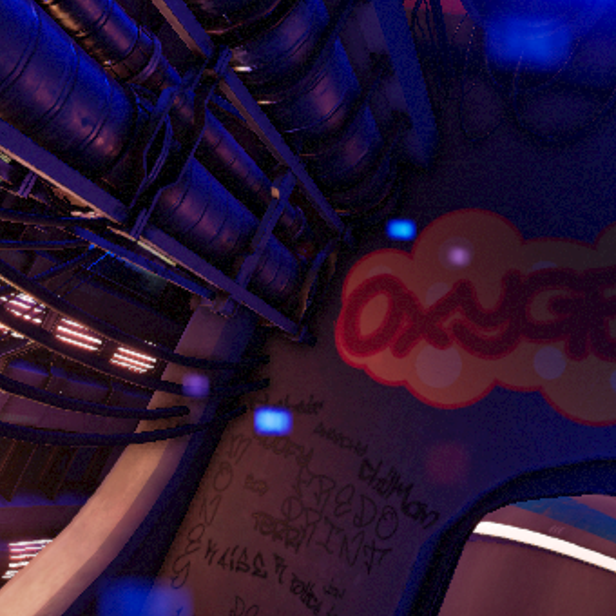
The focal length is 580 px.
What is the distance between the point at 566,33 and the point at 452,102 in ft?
11.2

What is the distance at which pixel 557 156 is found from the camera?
11195 millimetres

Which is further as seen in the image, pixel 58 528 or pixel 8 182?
pixel 58 528

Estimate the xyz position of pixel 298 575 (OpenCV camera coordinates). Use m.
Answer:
(-0.15, 4.94, 10.71)

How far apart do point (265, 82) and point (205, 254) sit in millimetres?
2563

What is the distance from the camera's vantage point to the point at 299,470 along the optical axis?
37.0 ft

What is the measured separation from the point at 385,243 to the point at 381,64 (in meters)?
3.86

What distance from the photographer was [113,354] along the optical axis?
1226 centimetres

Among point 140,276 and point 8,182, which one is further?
point 140,276

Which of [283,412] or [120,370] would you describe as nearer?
[120,370]

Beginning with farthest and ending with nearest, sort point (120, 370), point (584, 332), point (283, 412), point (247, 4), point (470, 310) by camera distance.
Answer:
point (283, 412)
point (470, 310)
point (584, 332)
point (120, 370)
point (247, 4)

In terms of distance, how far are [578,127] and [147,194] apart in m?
8.72

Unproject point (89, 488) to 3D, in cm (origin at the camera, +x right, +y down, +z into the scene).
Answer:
(-535, 448, 1477)

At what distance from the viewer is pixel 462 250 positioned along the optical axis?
37.2 feet

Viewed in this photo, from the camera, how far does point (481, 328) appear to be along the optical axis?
1077 centimetres

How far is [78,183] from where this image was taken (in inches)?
234

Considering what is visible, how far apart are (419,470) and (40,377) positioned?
774 centimetres

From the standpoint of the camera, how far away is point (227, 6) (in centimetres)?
671

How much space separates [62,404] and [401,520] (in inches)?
237

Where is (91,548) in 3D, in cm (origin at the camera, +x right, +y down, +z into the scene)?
(-356, 399, 988)

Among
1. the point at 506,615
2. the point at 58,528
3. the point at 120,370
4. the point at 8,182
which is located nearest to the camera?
the point at 8,182

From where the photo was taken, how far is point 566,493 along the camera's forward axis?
38.3ft

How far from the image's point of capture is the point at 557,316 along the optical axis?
1032 cm
